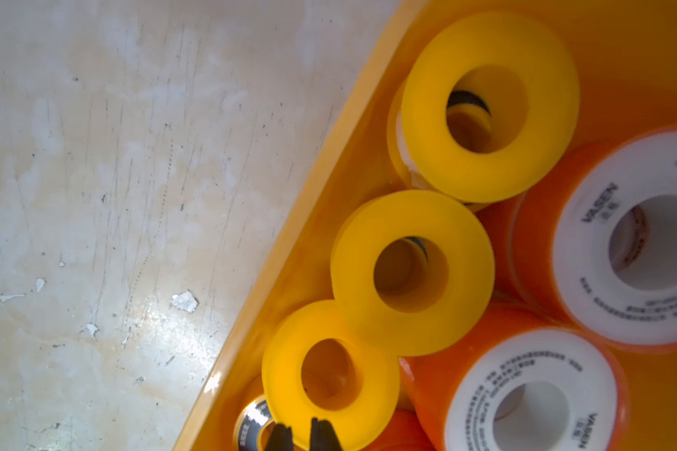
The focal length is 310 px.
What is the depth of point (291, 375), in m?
0.130
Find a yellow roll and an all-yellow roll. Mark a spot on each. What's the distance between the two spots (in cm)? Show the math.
Yellow roll: at (414, 316), depth ≈ 12.0 cm
All-yellow roll: at (497, 55), depth ≈ 10.7 cm
Difference in the image plane ≈ 8.9 cm
Depth difference = 12.0 - 10.7 = 1.3 cm
Total distance = √(difference in the image plane² + depth difference²) = √(8.9² + 1.3²) = 9.0 cm
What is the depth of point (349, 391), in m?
0.141
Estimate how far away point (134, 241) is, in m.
0.165
